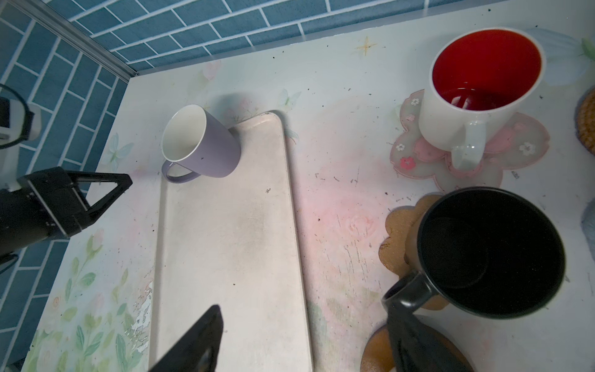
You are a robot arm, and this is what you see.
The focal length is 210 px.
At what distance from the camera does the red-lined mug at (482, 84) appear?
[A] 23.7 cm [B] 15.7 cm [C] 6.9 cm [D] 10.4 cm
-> A
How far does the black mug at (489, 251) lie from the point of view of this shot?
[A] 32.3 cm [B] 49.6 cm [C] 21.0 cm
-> C
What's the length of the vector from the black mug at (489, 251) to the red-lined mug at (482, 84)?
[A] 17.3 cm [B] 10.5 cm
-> A
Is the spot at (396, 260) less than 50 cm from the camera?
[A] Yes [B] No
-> A
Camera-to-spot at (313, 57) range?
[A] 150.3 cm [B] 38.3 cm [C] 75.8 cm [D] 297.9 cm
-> B
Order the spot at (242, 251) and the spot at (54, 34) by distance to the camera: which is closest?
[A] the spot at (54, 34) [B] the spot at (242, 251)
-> B
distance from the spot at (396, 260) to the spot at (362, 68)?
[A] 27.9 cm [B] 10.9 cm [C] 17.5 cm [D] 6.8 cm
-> A
